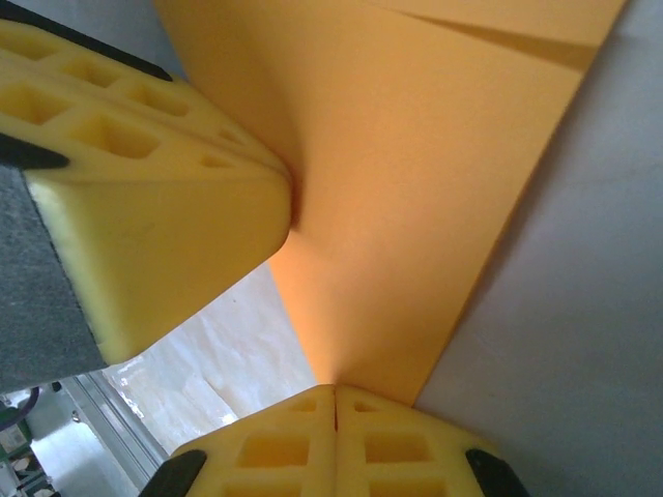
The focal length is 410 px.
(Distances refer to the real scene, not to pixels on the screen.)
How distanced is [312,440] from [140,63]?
0.263 ft

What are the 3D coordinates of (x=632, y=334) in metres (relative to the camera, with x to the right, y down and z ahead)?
(0.038, 0.010, 0.051)

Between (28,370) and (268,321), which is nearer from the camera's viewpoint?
(28,370)

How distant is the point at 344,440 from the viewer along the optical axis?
6.7 cm

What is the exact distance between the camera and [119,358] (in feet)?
0.214

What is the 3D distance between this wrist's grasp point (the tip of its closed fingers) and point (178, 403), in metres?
0.099

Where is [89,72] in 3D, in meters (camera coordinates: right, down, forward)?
(-0.045, -0.034, 0.075)

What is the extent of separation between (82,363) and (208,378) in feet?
0.255

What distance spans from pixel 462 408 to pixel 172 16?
3.81 inches

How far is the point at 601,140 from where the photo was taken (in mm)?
46

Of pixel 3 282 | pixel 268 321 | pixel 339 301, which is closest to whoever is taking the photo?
pixel 3 282

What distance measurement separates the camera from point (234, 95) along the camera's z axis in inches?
3.20

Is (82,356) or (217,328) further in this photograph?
(217,328)

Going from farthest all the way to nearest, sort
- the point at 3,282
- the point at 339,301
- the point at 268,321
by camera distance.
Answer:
the point at 268,321 > the point at 339,301 > the point at 3,282

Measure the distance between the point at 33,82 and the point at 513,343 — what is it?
8.2 cm

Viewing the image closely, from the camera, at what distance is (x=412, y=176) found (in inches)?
2.47

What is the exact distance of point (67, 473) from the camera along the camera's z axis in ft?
1.591

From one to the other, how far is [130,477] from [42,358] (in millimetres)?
248

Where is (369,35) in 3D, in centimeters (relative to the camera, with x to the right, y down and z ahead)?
(0.6, -3.2, 5.9)

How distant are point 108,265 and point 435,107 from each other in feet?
0.164

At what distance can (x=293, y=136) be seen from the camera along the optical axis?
0.246 feet

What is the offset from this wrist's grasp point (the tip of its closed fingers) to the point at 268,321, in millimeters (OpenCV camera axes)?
(-16, -18, 10)

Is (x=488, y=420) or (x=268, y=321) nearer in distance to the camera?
(x=488, y=420)

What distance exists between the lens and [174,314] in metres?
0.067

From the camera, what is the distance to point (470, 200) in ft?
0.191

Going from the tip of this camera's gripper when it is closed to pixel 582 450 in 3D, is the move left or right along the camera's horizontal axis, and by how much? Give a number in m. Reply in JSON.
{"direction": "right", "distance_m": 0.037}

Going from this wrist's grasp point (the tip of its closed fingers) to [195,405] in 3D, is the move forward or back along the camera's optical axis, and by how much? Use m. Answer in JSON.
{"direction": "forward", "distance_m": 0.061}
